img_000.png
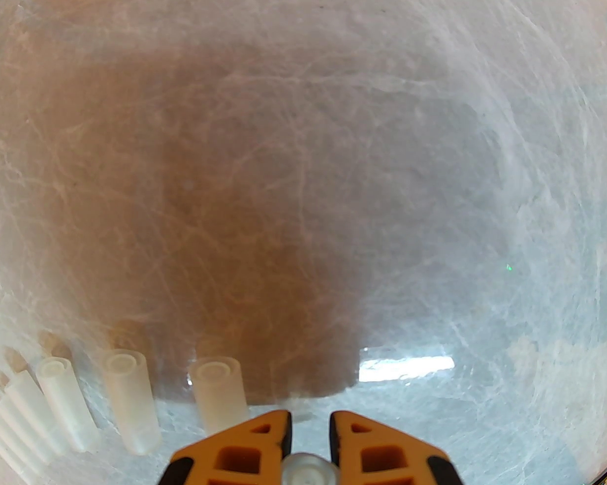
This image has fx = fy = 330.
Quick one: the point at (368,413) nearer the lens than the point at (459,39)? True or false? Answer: false
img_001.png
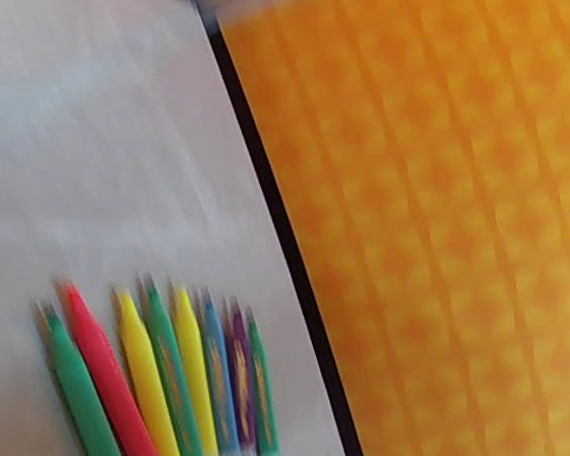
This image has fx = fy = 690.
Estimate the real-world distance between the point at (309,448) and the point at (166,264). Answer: 24.2 cm
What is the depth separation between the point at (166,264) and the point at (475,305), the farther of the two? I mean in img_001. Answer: 25.8 cm
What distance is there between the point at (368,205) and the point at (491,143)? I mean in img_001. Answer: 15.3 cm
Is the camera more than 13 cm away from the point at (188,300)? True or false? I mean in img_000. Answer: false
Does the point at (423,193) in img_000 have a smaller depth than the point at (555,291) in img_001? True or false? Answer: true
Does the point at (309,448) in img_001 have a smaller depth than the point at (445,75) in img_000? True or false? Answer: false
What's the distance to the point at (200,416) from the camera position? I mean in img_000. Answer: 9.5 cm
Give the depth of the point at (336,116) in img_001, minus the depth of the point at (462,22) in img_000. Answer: 67.2 cm
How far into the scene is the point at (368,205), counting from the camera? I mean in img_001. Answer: 74.5 cm
